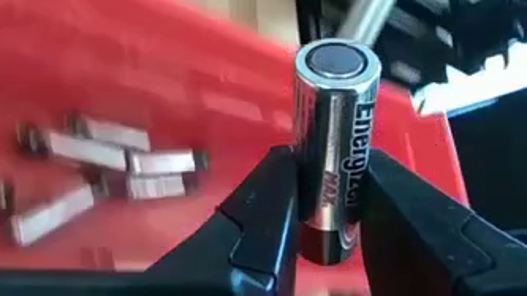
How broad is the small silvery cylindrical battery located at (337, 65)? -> 0.013 m
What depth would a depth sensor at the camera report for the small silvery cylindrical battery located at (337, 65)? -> 0.086 m
